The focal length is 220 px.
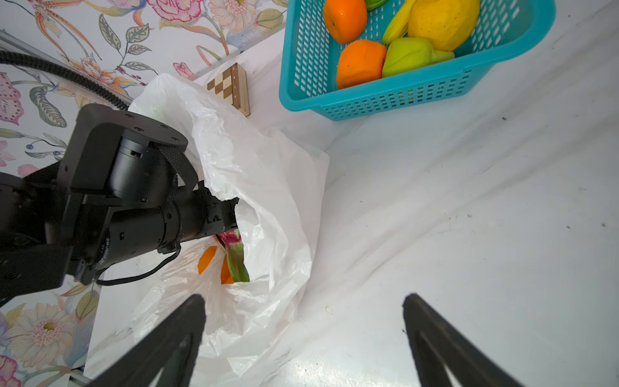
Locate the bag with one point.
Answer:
(268, 168)

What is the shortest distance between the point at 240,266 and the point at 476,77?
0.364m

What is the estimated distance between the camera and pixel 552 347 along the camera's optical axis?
197mm

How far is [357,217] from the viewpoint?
30.9 cm

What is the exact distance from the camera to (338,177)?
1.107 ft

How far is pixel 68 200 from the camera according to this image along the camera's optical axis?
15.1 centimetres

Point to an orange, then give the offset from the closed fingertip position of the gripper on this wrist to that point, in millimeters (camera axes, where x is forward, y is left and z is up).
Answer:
[205,260], offset (247, 149, -63)

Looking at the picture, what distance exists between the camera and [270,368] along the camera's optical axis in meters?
0.315

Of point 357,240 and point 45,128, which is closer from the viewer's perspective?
point 357,240

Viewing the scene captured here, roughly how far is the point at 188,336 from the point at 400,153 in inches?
11.83

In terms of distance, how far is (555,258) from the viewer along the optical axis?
21.0 cm

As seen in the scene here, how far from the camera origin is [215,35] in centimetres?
55.8

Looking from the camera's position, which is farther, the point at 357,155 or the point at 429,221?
the point at 357,155

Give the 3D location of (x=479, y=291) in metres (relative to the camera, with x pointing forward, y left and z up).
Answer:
(0.229, -0.189, -0.108)

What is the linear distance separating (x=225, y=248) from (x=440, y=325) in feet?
1.018

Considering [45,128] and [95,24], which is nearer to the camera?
[95,24]

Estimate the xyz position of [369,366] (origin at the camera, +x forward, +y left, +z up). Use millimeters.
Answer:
(259, -83, -205)

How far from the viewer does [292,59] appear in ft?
1.014

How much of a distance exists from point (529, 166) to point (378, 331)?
0.243 metres
